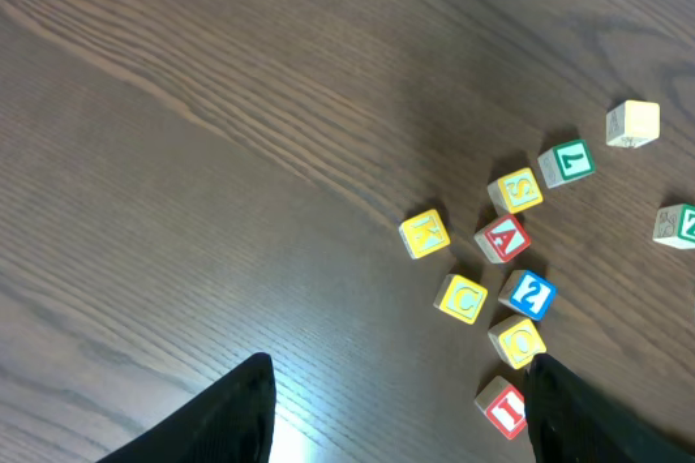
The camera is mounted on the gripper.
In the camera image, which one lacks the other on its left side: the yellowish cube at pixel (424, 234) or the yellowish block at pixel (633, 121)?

The yellowish cube

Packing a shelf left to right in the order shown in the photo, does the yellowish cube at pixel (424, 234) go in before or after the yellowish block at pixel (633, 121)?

Before

